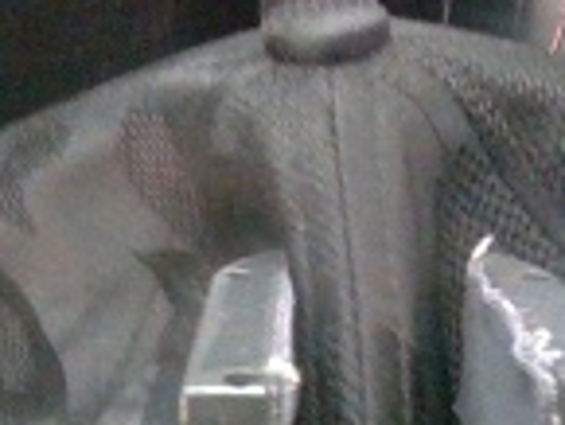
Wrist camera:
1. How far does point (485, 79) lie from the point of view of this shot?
Roughly 10.1 cm from the viewpoint.
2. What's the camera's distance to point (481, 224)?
The depth is 10.1 cm.
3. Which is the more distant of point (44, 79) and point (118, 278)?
point (44, 79)
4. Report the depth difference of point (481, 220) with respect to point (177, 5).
Looks like -150.3 cm.
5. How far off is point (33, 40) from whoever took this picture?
I'd estimate 142.1 cm.
